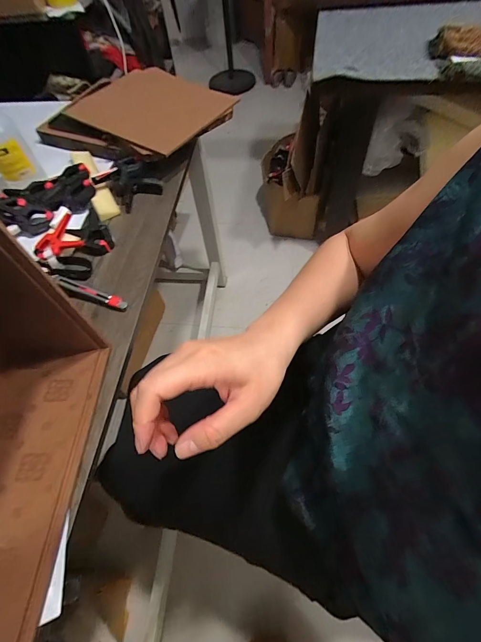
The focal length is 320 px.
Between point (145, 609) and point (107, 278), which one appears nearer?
point (107, 278)

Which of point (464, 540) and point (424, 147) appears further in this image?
point (424, 147)

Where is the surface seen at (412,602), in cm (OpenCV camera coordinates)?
(10.0, 16.5, 18.9)

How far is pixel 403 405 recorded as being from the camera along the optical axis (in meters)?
0.228

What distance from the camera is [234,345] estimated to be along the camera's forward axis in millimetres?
254

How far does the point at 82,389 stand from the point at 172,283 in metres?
1.035

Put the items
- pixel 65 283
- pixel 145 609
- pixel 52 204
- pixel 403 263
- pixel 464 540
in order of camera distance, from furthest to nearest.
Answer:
pixel 145 609 > pixel 52 204 > pixel 65 283 > pixel 403 263 > pixel 464 540

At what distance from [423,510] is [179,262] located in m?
1.258

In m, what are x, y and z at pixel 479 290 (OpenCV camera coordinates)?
(0.137, -0.017, 0.185)

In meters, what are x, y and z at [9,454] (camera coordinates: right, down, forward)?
(-0.278, 0.160, 0.389)

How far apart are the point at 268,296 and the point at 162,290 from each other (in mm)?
466

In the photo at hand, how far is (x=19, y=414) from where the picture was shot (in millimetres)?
414

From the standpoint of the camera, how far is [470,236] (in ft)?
0.670

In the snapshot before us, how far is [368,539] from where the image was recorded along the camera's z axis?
228mm

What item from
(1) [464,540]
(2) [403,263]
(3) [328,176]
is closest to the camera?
(1) [464,540]

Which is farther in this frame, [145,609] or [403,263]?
[145,609]

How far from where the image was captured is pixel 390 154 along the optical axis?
1.057m

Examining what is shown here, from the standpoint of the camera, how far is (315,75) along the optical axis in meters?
0.833

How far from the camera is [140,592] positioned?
0.874m

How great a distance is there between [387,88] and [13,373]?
1201 mm

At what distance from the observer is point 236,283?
1376 mm

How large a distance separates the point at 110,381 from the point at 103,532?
0.696 m

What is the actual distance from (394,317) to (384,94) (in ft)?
3.458
